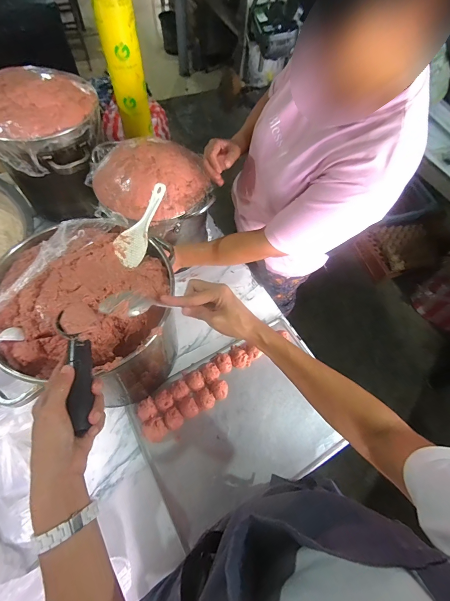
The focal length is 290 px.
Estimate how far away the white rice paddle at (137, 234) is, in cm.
53.6
